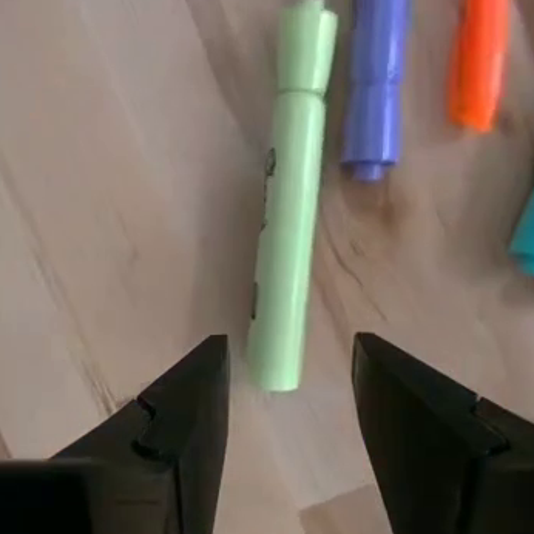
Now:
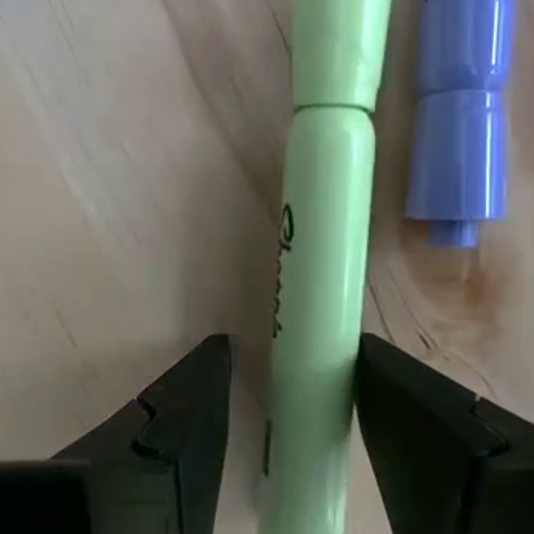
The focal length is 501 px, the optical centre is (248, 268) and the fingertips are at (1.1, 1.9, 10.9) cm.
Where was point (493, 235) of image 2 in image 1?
[396, 180]
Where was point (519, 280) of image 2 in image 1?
[414, 210]
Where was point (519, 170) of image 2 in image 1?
[414, 139]
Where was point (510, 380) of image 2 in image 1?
[410, 277]
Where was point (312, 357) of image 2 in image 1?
[283, 248]
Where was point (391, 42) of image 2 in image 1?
[338, 56]
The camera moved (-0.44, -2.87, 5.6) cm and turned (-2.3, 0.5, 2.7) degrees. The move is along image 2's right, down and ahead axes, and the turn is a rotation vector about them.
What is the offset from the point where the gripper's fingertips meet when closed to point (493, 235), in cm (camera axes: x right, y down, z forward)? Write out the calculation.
Match in image 1: (396, 180)
Lens distortion: small
Without the rotation = (396, 180) rotated by (2.3, -0.5, -2.7) degrees = (388, 153)
Disparity in x = 388 - 493 = -105 px
Pixels from centre = 388 - 248 = 140 px
Depth = (focal length * move right - pixels from centre * move ahead) / disparity = (501 * (-0.44) - 140 * 5.6) / (-105) = (-220.44 - 784) / (-105) = -1004.44 / (-105) = 9.6 cm
Right of the camera = (x - centre x) * depth / focal length = (493 - 248) * 9.6 / 501 = 4.7 cm
Down from the camera = (y - centre y) * depth / focal length = (235 - 268) * 9.6 / 501 = -0.6 cm
From the fingertips = (right, down, depth) - fingertips = (4.7, -0.6, 9.6) - (1.1, 1.9, 10.9) = (3.6, -2.5, -1.3) cm
Is that point where the fingertips would close? no
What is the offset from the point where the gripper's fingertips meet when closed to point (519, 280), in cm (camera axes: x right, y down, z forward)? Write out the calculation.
Match in image 1: (414, 210)
Lens distortion: small
Without the rotation = (414, 210) rotated by (2.3, -0.5, -2.7) degrees = (407, 182)
Disparity in x = 407 - 519 = -112 px
Pixels from centre = 407 - 248 = 159 px
Depth = (focal length * move right - pixels from centre * move ahead) / disparity = (501 * (-0.44) - 159 * 5.6) / (-112) = (-220.44 - 890.4) / (-112) = -1110.84 / (-112) = 9.9 cm
Right of the camera = (x - centre x) * depth / focal length = (519 - 248) * 9.9 / 501 = 5.4 cm
Down from the camera = (y - centre y) * depth / focal length = (280 - 268) * 9.9 / 501 = 0.2 cm
From the fingertips = (right, down, depth) - fingertips = (5.4, 0.2, 9.9) - (1.1, 1.9, 10.9) = (4.3, -1.7, -1.0) cm
Is that point where the fingertips would close? no
